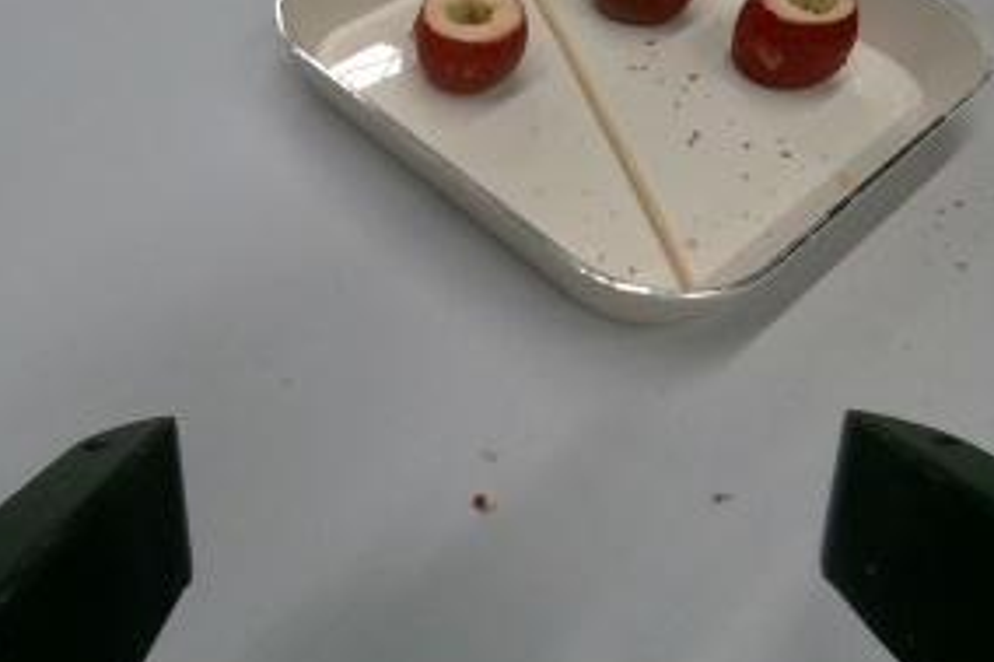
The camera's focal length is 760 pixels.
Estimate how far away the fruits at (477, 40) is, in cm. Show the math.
True size ≈ 2.9 cm
Opposite edges: (414, 40), (526, 40)
Size in the image = 526 - 414 = 112 px
Distance = focal length · true size / size in the image = 760 · 2.9 / 112 = 19.7 cm
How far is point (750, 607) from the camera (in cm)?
13.8
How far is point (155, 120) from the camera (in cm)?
20.2
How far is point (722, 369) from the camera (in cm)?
16.5
